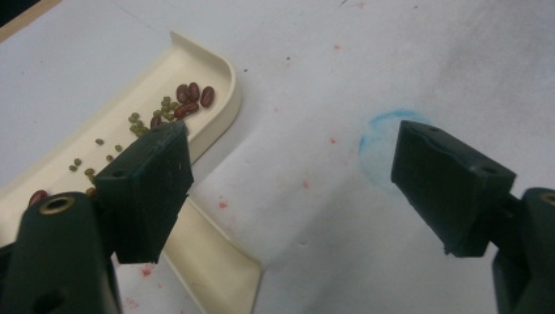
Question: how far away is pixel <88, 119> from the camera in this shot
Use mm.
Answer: 209 millimeters.

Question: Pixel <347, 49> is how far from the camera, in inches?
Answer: 7.4 inches.

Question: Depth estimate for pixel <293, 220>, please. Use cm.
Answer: 14.2 centimeters.

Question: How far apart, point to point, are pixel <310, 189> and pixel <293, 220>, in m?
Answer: 0.019 meters.

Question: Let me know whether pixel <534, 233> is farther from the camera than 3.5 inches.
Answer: Nope.

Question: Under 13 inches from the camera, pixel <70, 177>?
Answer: Yep.

